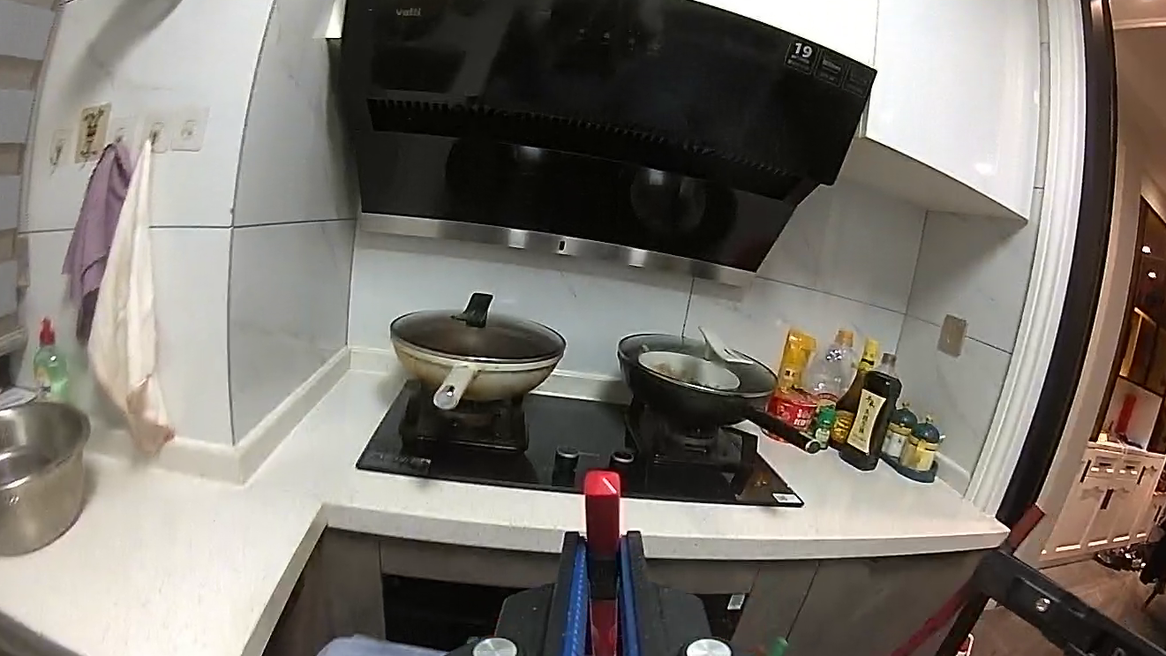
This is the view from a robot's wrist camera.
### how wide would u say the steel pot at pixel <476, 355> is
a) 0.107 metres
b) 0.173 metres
b)

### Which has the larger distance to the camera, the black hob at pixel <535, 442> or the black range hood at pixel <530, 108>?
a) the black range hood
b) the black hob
b)

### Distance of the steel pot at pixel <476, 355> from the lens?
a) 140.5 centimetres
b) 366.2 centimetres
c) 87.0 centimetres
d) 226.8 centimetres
c)

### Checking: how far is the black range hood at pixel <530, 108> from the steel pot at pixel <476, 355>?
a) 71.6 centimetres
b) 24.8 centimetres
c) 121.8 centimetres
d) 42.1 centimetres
d)

